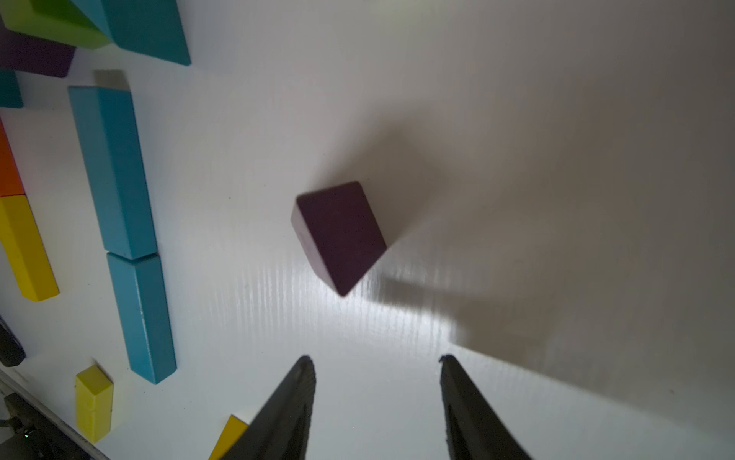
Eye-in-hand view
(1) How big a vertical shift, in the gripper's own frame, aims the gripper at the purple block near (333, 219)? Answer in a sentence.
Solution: On the wrist cam picture, the purple block near (333, 219) is away from where the fingers aim, vertically, by 5.2 cm up.
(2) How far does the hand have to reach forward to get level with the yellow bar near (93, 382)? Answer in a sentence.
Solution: In the gripper's forward direction, the gap from the tips to the yellow bar near (93, 382) measures 8.4 cm.
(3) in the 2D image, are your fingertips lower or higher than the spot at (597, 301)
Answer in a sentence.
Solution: In the 2D image, the fingertips appear lower than the spot at (597, 301).
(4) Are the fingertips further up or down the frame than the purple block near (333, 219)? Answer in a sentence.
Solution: The fingertips are further down in the frame.
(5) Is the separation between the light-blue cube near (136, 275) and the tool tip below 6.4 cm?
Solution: No
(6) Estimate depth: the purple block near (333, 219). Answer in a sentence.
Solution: The camera sees the purple block near (333, 219) at a depth of 8.5 cm.
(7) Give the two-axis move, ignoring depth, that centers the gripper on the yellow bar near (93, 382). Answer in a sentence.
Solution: To center the yellow bar near (93, 382) on the tool axis, the gripper moves 25.4 cm left and 13.4 cm down.
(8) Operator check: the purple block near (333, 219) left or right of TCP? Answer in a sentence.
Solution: Relative to the gripper, the purple block near (333, 219) is on the left.
